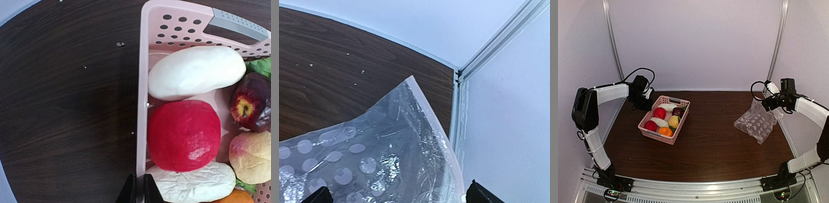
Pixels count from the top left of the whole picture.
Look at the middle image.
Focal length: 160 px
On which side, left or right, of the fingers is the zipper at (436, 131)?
Right.
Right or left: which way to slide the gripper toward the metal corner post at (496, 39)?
Right.
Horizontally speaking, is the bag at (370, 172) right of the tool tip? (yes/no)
No.
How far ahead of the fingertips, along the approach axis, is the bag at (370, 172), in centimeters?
11.3 centimeters.
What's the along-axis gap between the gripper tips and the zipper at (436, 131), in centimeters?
16.7 centimeters.
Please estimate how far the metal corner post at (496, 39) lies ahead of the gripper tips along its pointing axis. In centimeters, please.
30.3 centimeters.
